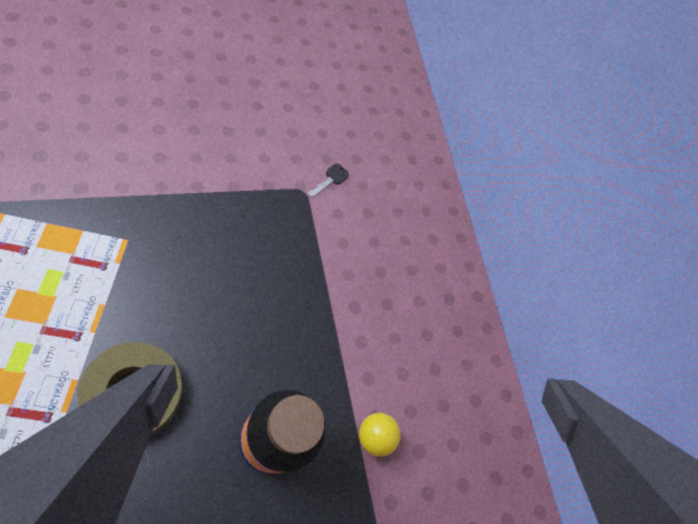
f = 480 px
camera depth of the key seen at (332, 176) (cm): 48.0
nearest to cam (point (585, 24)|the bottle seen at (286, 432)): bottle seen at (286, 432)
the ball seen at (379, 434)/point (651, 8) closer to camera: ball seen at (379, 434)
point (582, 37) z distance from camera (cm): 204.4
